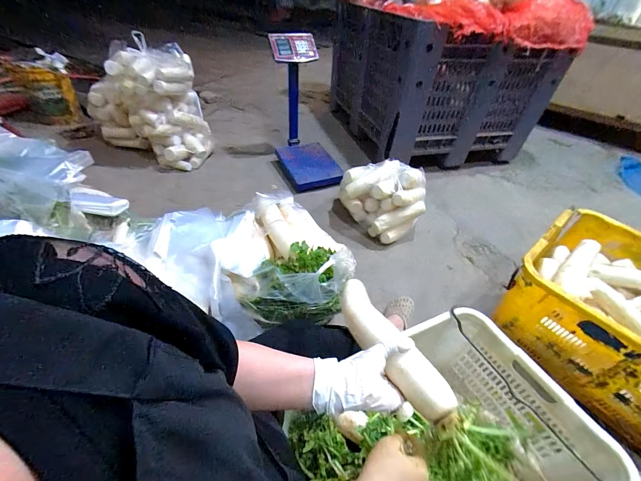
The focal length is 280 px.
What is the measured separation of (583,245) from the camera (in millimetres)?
915

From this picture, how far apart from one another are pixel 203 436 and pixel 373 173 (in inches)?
45.91

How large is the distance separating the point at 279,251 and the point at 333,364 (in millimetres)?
476

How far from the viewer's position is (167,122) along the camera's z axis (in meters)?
1.465

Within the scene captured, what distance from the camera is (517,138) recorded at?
177.5 cm

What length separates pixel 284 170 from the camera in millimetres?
1577

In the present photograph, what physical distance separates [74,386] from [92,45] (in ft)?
7.039

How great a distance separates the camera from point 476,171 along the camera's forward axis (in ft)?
5.886

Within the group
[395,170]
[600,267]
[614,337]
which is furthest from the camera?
[395,170]

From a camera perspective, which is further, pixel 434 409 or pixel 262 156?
pixel 262 156

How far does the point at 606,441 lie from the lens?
54.5cm

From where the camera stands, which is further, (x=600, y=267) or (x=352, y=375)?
(x=600, y=267)

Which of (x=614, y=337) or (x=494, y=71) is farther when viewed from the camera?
(x=494, y=71)

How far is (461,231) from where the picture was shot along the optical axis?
139.2 cm

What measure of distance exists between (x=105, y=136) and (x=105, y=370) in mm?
1971

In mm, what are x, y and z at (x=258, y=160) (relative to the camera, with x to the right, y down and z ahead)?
(-399, -511, 1794)

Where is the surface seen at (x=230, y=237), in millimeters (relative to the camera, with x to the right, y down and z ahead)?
(-248, -8, 766)

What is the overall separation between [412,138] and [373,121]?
34.3cm

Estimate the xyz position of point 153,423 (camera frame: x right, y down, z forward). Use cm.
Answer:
(-11.2, 12.3, 18.8)

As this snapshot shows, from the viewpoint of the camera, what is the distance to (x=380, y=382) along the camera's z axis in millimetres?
390

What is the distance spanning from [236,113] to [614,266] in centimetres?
232.9

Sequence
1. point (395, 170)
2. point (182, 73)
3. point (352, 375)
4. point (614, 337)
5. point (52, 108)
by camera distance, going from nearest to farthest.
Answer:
point (352, 375) < point (614, 337) < point (395, 170) < point (182, 73) < point (52, 108)

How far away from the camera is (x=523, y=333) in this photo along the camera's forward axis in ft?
2.881
